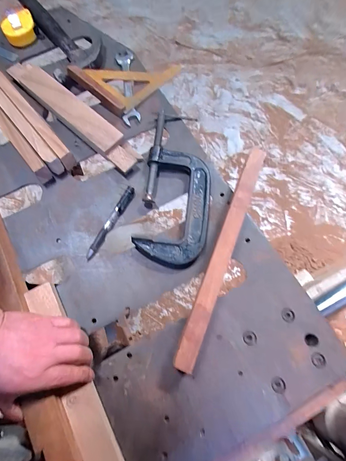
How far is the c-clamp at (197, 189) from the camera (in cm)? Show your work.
Edges: (180, 117), (151, 260)
Actual size across the line of sight ≈ 23.4 cm
Size in the image = √((180 - 151)² + (260 - 117)²) = 146 px
Focal length ≈ 270 px
Distance = focal length × actual size / size in the image = 270 × 23.4 / 146 = 43.3 cm
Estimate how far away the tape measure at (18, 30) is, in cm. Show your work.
Edges: (12, 12), (28, 45)
Actual size across the line of sight ≈ 7.9 cm
Size in the image = √((28 - 12)² + (45 - 12)²) = 37 px
Distance = focal length × actual size / size in the image = 270 × 7.9 / 37 = 57.6 cm
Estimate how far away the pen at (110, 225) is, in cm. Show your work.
Edges: (133, 188), (86, 258)
Actual size across the line of sight ≈ 13.6 cm
Size in the image = √((133 - 86)² + (258 - 188)²) = 84 px
Distance = focal length × actual size / size in the image = 270 × 13.6 / 84 = 43.7 cm
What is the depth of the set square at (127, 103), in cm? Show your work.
Edges: (67, 73), (180, 72)
Actual size across the line of sight ≈ 21.6 cm
Size in the image = √((180 - 67)² + (73 - 72)²) = 113 px
Distance = focal length × actual size / size in the image = 270 × 21.6 / 113 = 51.6 cm
